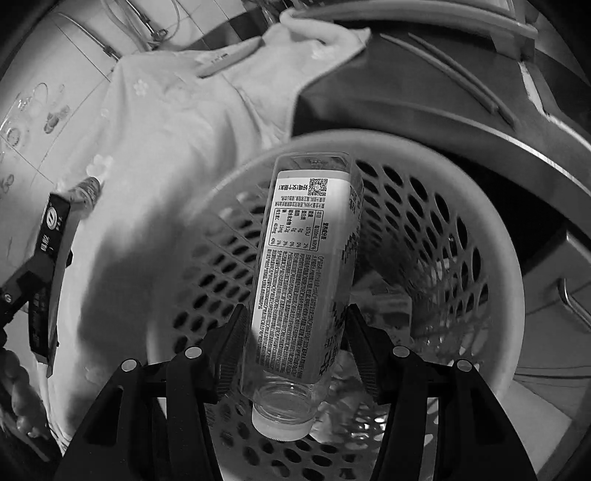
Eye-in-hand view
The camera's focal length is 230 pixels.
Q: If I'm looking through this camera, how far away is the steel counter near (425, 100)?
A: Around 10.8 cm.
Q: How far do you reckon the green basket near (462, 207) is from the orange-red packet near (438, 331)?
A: It comes to 11.4 cm.
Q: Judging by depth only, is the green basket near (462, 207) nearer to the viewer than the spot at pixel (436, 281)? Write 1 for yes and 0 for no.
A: 1
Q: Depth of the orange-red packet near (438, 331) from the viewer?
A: 16.4 cm, roughly.
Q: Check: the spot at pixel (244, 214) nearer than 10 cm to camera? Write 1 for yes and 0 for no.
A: 0
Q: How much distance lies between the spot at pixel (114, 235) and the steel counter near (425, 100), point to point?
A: roughly 31.4 cm
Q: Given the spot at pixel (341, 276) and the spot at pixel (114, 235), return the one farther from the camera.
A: I think the spot at pixel (114, 235).
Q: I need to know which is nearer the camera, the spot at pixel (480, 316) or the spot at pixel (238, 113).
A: The nearer one is the spot at pixel (480, 316).
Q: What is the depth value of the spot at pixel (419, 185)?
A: The depth is 14.4 cm.
